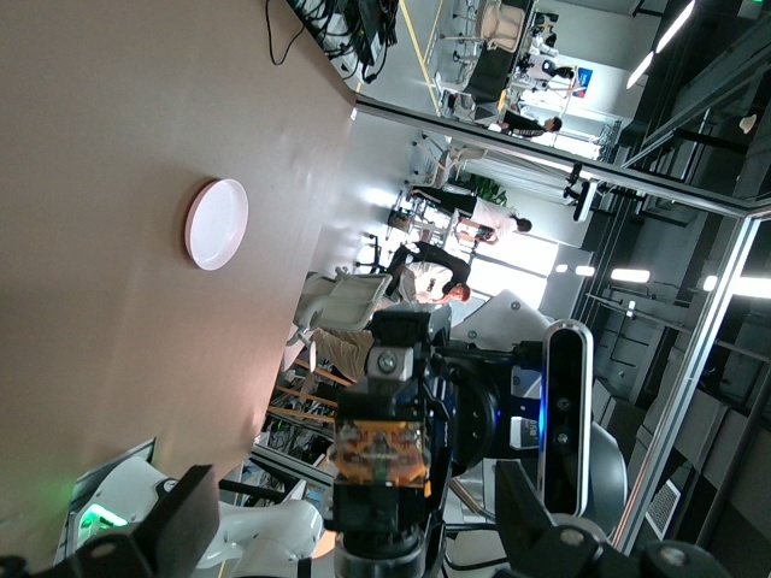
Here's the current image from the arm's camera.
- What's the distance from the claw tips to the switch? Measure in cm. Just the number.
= 5.9
